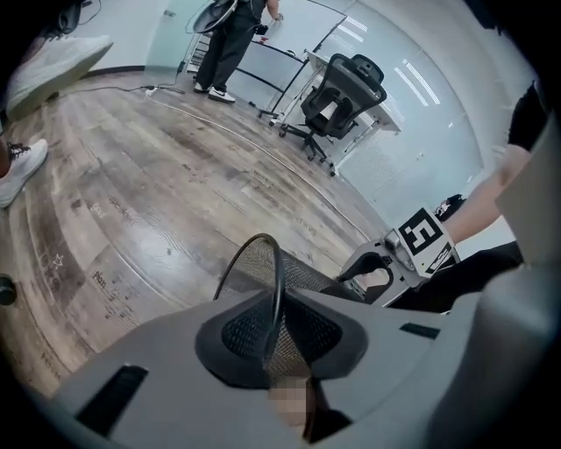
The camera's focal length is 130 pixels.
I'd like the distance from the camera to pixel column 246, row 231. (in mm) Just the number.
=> 394
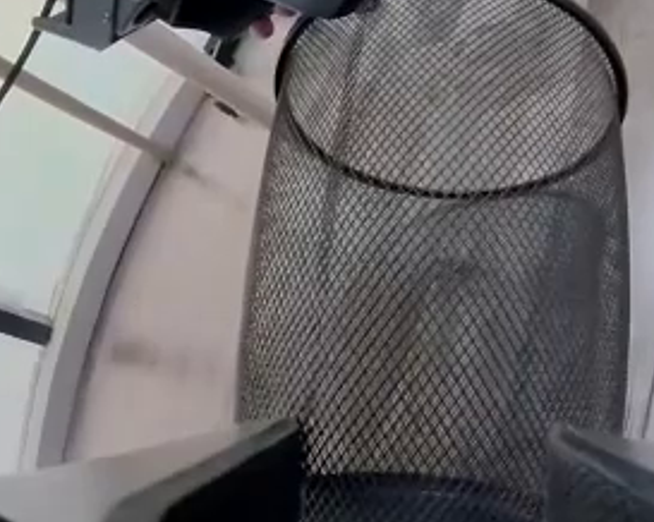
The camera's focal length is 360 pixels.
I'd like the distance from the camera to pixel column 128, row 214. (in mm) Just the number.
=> 1052
